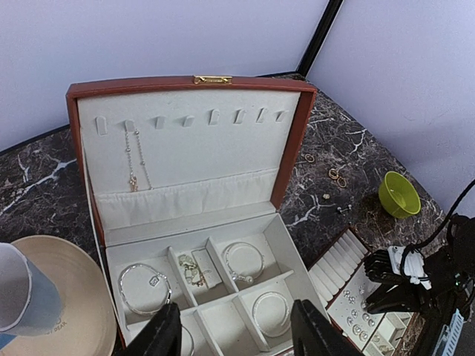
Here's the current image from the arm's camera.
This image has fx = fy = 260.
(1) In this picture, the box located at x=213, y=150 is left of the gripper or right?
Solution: I'm going with left.
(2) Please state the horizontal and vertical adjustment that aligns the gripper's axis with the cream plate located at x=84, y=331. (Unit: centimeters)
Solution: You'd go 17.3 centimetres to the left and 16.7 centimetres down.
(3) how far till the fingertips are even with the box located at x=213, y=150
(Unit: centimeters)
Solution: That'd be 18.7 centimetres.
